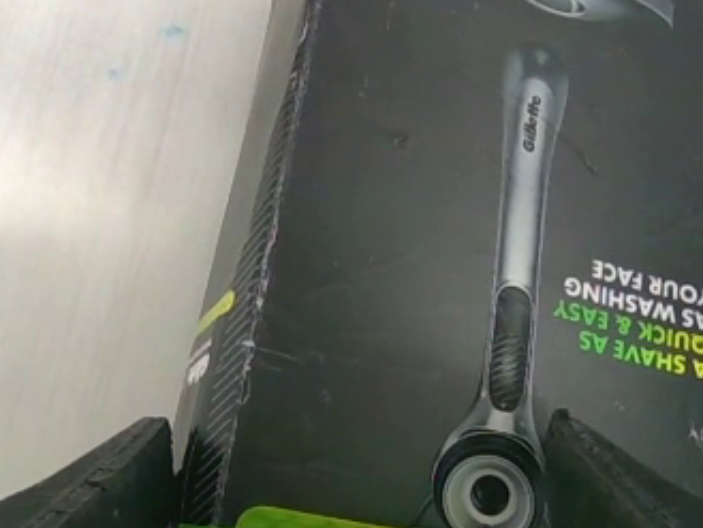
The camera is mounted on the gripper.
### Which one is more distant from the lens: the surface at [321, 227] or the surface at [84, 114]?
the surface at [84, 114]

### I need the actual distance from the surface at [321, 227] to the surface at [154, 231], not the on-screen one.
6.2 cm

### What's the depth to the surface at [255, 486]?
12.4 cm

